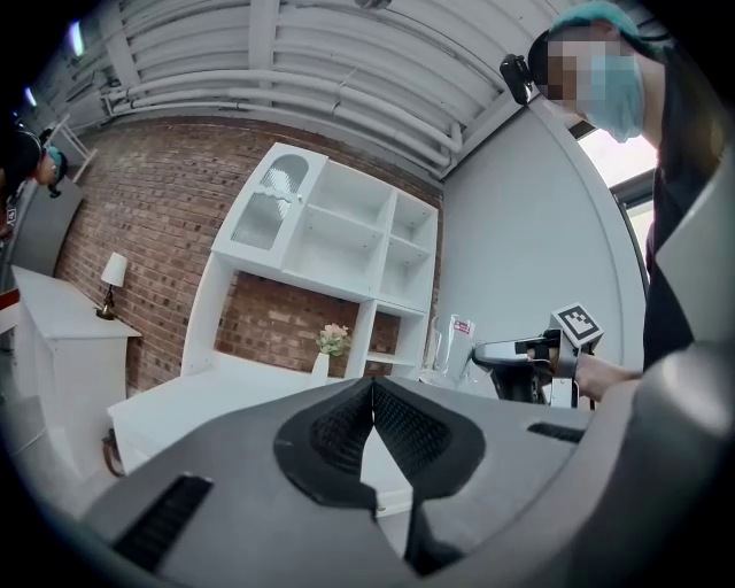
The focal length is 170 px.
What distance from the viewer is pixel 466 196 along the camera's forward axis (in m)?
1.241

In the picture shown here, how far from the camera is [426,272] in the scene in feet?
3.025

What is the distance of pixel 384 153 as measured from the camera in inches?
52.79

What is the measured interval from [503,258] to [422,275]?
1.700 ft

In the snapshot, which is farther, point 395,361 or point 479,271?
point 479,271

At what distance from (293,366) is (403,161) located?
1.910 m

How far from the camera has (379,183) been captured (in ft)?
2.880

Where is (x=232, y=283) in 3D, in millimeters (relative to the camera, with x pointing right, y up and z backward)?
(-754, 53, -816)

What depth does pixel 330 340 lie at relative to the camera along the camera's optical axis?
778 millimetres

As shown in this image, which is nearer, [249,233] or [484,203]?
[249,233]

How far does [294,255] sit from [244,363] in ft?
1.957

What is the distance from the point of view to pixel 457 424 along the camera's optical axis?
0.170 ft

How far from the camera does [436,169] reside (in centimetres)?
129.4

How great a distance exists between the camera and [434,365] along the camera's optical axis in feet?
0.800

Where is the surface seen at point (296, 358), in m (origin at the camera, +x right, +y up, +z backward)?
(-0.398, -0.367, -0.885)

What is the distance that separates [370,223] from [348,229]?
28.5cm

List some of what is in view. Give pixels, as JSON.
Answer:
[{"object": "teal cap", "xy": [598, 14]}]

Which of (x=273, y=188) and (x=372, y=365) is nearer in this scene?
(x=273, y=188)
